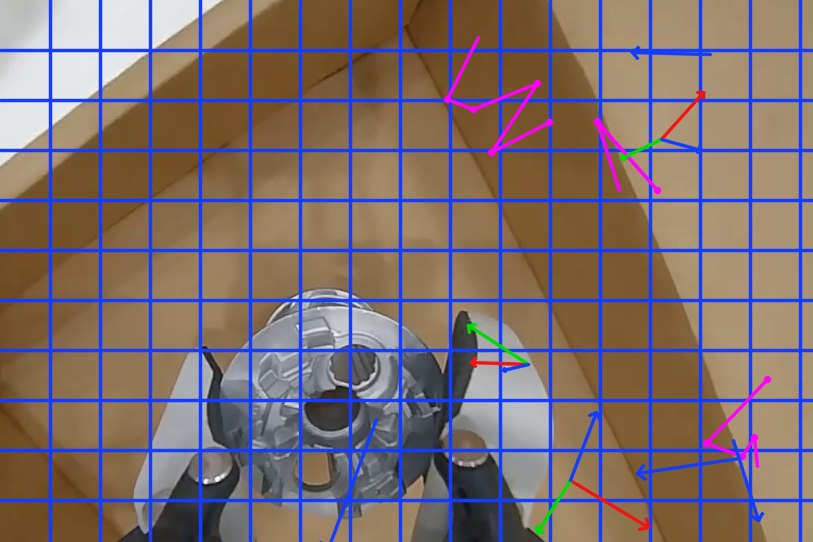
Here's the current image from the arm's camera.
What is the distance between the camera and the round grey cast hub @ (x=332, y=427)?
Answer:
112mm.
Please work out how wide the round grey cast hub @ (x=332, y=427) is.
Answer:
53mm.
